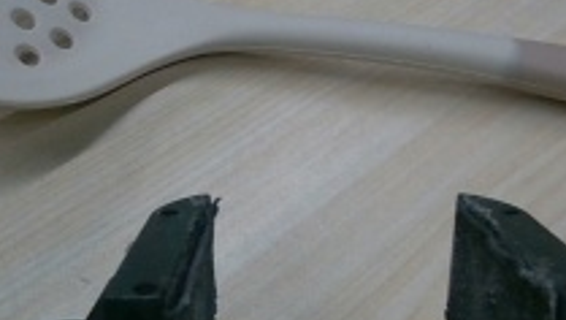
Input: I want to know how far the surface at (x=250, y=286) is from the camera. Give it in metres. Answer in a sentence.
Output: Looking through the camera, the surface at (x=250, y=286) is about 0.159 m away.
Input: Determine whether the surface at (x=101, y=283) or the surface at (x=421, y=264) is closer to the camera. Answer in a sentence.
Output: The surface at (x=101, y=283) and the surface at (x=421, y=264) differ in depth, and the closer of them is the surface at (x=101, y=283).
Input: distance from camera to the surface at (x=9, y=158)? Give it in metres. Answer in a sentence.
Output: The surface at (x=9, y=158) appears at a camera distance of 0.165 m.
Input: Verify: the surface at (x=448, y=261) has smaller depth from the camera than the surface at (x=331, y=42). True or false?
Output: true
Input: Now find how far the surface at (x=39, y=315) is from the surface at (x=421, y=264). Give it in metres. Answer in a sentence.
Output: Going straight from the surface at (x=421, y=264) to the surface at (x=39, y=315) covers 0.106 m.
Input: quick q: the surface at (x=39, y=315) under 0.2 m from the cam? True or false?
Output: true
